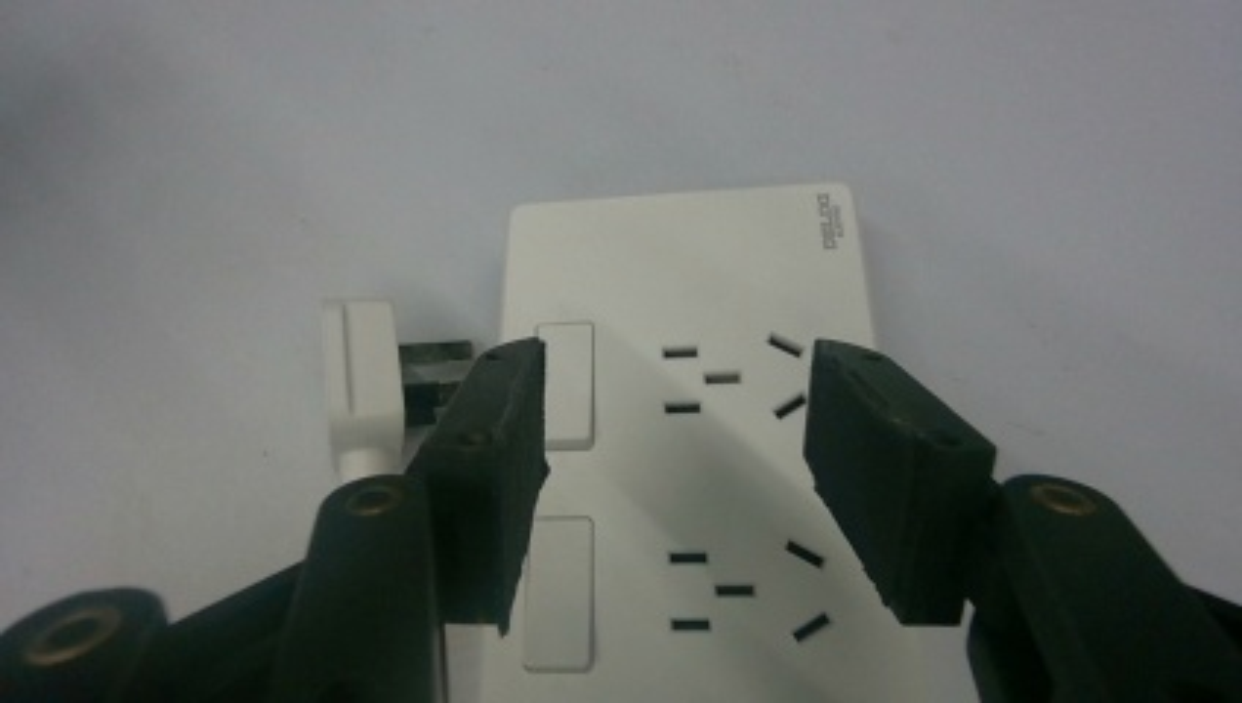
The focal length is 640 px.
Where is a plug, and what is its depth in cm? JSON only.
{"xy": [361, 385], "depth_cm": 13.8}
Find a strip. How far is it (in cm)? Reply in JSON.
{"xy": [689, 440], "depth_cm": 13.5}
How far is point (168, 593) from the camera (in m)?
0.16
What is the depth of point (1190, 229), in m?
0.16
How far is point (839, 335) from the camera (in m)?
0.14
